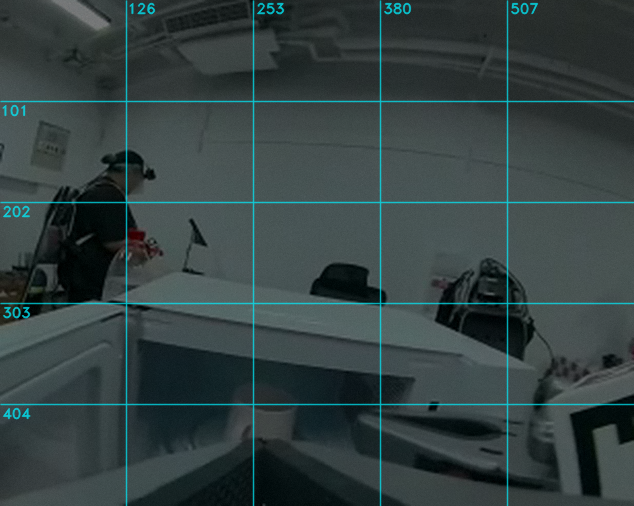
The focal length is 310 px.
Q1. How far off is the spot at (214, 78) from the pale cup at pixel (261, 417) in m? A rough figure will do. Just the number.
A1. 3.8

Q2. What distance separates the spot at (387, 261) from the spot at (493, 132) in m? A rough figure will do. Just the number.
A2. 1.4

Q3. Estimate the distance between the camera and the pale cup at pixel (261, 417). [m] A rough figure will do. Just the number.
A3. 0.3

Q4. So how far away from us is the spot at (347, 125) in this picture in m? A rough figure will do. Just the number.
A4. 2.8

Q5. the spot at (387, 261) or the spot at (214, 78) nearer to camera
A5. spot at (387, 261)

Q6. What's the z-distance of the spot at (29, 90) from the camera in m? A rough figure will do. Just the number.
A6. 2.5

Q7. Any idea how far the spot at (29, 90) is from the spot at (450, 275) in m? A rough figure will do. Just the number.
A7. 4.8

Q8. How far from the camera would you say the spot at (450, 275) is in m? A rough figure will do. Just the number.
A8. 2.4

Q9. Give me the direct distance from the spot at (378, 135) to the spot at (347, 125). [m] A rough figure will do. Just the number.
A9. 0.3

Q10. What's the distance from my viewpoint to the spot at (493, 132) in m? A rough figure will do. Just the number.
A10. 2.5

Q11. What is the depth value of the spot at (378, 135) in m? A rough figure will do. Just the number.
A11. 2.7

